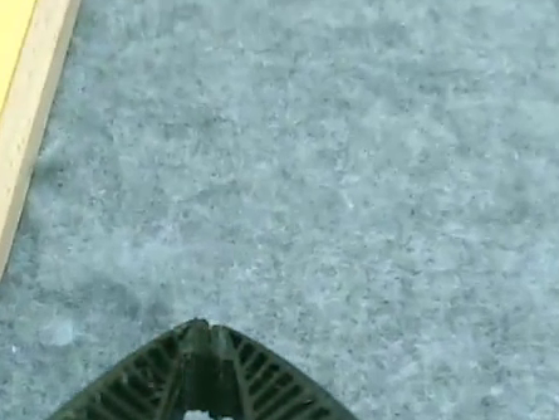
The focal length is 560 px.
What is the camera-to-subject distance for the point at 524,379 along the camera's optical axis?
15.4 centimetres

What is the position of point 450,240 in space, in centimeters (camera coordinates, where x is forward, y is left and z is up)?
(16.5, -4.9, -0.9)

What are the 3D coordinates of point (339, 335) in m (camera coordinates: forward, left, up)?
(0.153, -0.016, -0.034)

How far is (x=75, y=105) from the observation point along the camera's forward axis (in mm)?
168

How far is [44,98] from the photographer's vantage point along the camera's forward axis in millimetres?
161

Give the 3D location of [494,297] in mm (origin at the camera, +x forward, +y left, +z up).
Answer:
(160, -59, -24)

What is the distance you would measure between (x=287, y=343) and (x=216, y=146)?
61mm

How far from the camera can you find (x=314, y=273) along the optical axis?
158mm

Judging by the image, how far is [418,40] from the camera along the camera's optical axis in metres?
0.187

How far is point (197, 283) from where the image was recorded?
153 mm

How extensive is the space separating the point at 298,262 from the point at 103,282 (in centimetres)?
5.4

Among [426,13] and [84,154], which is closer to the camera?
[84,154]

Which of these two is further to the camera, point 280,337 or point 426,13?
point 426,13

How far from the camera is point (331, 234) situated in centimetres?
16.2

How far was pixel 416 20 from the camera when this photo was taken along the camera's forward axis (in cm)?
19.0

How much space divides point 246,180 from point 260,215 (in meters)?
0.012

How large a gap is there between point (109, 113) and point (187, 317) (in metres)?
0.066

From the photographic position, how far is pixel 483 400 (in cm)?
15.1

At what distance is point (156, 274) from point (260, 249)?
3.0 cm

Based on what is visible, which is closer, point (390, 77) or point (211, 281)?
point (211, 281)

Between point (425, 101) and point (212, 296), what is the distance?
0.293 ft
